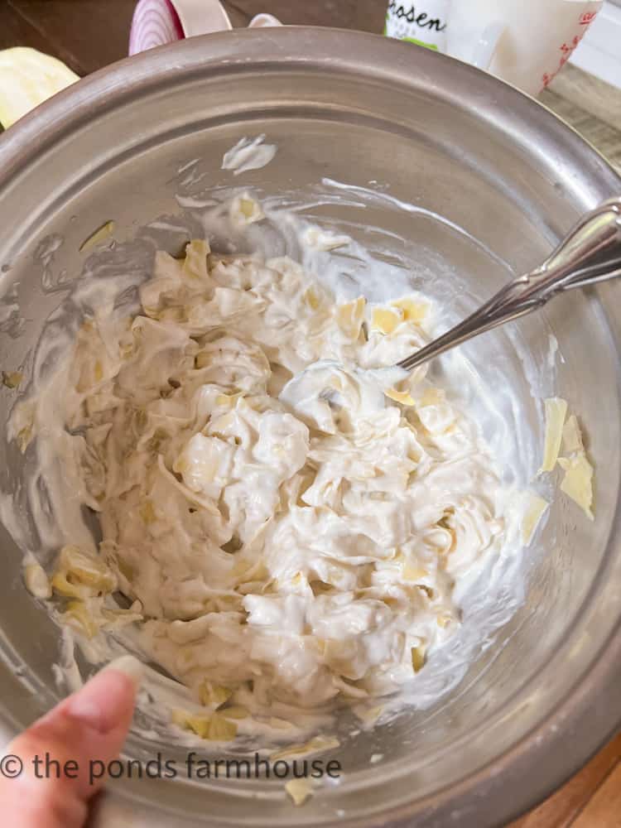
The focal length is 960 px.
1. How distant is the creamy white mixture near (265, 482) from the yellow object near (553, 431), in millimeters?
That's roughly 96 mm.
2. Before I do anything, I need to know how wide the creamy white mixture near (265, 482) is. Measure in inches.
I'd say 6.3 in.
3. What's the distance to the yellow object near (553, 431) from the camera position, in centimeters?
That's 30.7 cm.
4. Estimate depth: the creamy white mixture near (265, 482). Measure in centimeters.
The creamy white mixture near (265, 482) sits about 32.2 cm away.
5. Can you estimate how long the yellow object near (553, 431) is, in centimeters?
Roughly 2.4 cm at its longest.
